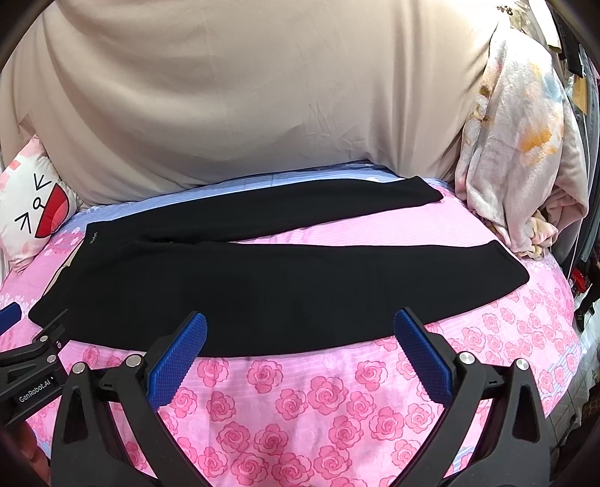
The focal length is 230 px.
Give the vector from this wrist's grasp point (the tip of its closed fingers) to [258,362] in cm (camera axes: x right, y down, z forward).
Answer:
(-4.1, 8.4, 8.1)

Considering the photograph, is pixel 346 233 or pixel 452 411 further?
pixel 346 233

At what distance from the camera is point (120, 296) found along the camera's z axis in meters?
0.262

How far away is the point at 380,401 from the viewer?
0.551ft

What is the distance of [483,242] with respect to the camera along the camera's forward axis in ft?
1.142

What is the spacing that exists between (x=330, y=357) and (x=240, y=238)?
0.798ft

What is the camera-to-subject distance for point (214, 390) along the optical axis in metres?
0.180

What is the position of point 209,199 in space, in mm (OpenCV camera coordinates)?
(-200, -101, 489)

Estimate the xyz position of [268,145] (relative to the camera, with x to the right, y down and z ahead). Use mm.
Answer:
(-64, -213, 467)

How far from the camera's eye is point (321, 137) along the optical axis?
0.472 m

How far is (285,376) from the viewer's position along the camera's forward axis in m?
0.198

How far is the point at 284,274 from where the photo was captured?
0.303 metres

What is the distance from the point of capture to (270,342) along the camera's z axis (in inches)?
8.89

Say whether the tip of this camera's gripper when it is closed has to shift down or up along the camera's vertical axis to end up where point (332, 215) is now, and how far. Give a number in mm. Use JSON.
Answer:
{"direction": "up", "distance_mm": 88}

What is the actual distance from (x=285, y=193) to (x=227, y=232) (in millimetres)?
166

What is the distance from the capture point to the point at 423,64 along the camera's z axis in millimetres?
340

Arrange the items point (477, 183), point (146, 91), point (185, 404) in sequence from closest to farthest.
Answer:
point (185, 404) < point (146, 91) < point (477, 183)

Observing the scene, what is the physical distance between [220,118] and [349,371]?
18.44 inches

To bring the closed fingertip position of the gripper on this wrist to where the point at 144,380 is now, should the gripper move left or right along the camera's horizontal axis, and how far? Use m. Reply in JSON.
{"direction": "left", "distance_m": 0.055}

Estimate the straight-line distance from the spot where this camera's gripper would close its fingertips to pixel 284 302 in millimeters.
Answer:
142

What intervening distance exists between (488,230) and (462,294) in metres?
0.245

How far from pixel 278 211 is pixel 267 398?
32.2 centimetres

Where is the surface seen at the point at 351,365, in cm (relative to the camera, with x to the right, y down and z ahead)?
(5.3, 12.1, 20.3)

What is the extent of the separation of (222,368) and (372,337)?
0.159 m

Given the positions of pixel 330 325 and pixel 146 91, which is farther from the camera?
pixel 146 91

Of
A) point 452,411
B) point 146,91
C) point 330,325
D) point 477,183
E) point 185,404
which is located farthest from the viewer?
point 477,183
